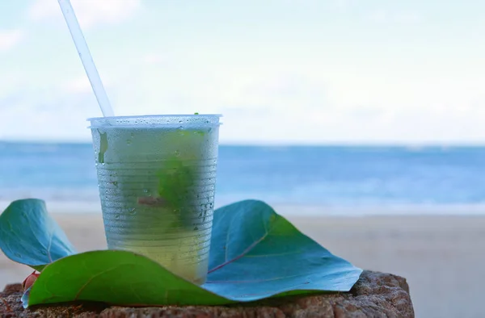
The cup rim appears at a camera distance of 49 cm.
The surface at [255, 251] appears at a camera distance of 57 cm.
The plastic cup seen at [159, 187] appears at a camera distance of 50 cm.
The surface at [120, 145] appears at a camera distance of 50 cm.
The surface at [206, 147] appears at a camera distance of 51 cm.
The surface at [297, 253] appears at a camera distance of 56 cm.
